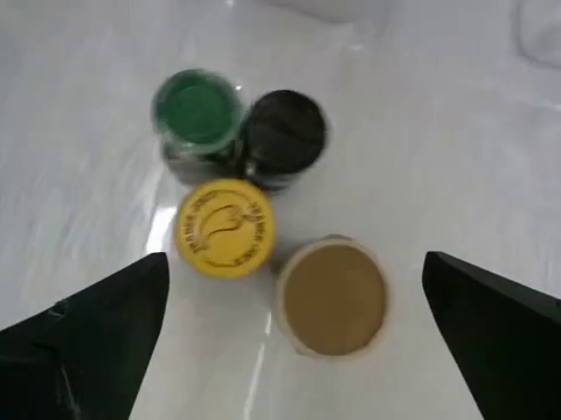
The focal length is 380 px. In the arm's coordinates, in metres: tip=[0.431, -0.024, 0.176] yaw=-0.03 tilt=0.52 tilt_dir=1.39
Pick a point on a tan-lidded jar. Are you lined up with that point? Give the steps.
Tan-lidded jar: at (332, 286)
Spot straight below the gripper: (277, 271)
Gap right in the image ≈ 0.026 m
Gap up in the image ≈ -0.007 m
Image right, in the arm's axes = (cos(yaw), sin(yaw)) = (cos(-0.03), sin(-0.03)) = (1.000, -0.030)
Image up, in the arm's axes = (-sin(yaw), cos(yaw)) = (0.030, 1.000)
Move = gap right * image right + gap up * image up = 0.026 * (1.000, -0.030) + (-0.007) * (0.030, 1.000) = (0.026, -0.008) m
Target = tip + move = (0.431, -0.024) + (0.026, -0.008) = (0.457, -0.032) m
Length of the move = sqrt(0.026^2 + (-0.008)^2) = 0.027 m
Lined up (within 0.02 m)? 0.027 >= 0.02, so no
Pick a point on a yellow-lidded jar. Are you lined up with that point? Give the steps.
Yellow-lidded jar: at (226, 229)
Spot straight below the gripper: (277, 271)
Gap right in the image ≈ -0.025 m
Gap up in the image ≈ 0.020 m
Image right, in the arm's axes = (cos(yaw), sin(yaw)) = (cos(-0.03), sin(-0.03)) = (1.000, -0.030)
Image up, in the arm's axes = (-sin(yaw), cos(yaw)) = (0.030, 1.000)
Move = gap right * image right + gap up * image up = -0.025 * (1.000, -0.030) + 0.020 * (0.030, 1.000) = (-0.024, 0.021) m
Target = tip + move = (0.431, -0.024) + (-0.024, 0.021) = (0.407, -0.003) m
Length of the move = sqrt((-0.024)^2 + 0.021^2) = 0.032 m
Lined up (within 0.02 m)? 0.032 >= 0.02, so no
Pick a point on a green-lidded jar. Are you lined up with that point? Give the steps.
Green-lidded jar: at (196, 105)
Spot straight below the gripper: (277, 271)
Gap right in the image ≈ -0.040 m
Gap up in the image ≈ 0.080 m
Image right, in the arm's axes = (cos(yaw), sin(yaw)) = (cos(-0.03), sin(-0.03)) = (1.000, -0.030)
Image up, in the arm's axes = (-sin(yaw), cos(yaw)) = (0.030, 1.000)
Move = gap right * image right + gap up * image up = -0.040 * (1.000, -0.030) + 0.080 * (0.030, 1.000) = (-0.038, 0.081) m
Target = tip + move = (0.431, -0.024) + (-0.038, 0.081) = (0.393, 0.057) m
Length of the move = sqrt((-0.038)^2 + 0.081^2) = 0.089 m
Lined up (within 0.02 m)? 0.089 >= 0.02, so no
